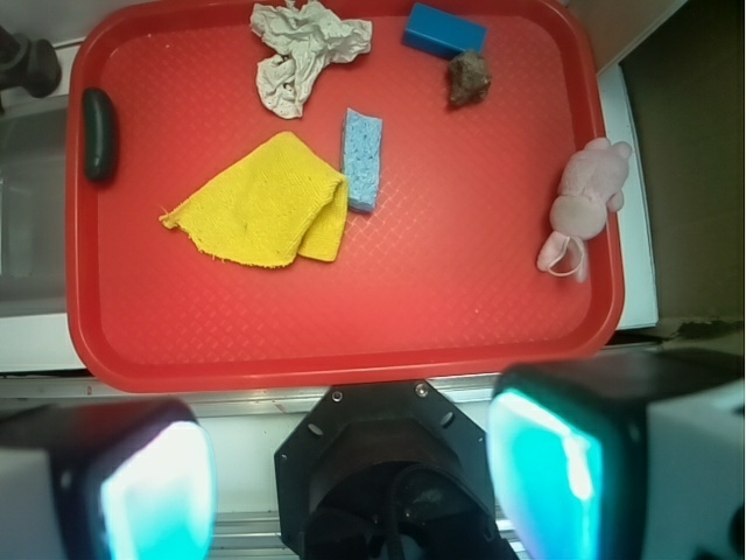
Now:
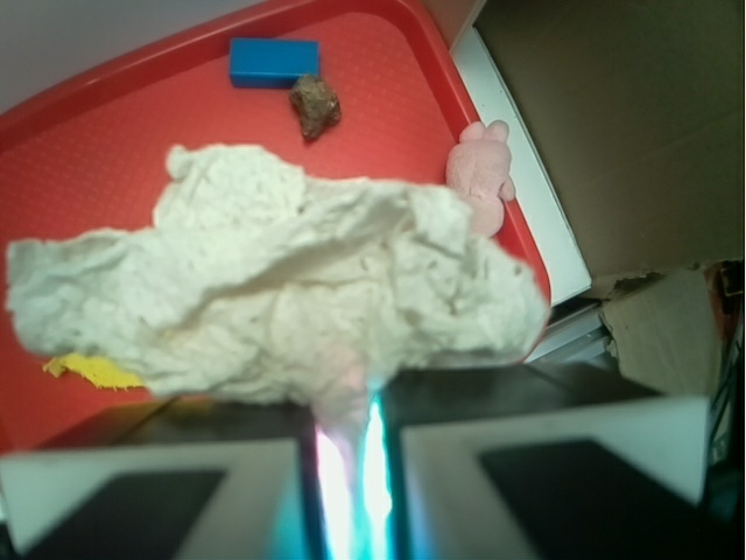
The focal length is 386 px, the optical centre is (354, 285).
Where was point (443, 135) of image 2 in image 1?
[567, 143]
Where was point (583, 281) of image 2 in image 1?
[650, 318]
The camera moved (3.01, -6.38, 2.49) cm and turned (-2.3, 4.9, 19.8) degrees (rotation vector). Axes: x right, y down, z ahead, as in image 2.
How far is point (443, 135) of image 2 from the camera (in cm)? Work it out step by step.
Match in image 1: (567, 143)
Lens distortion: too large to triangulate
Depth ≈ 29.1 cm
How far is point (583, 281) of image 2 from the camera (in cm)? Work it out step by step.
Match in image 1: (650, 318)
Lens distortion: too large to triangulate
Depth ≈ 30.3 cm
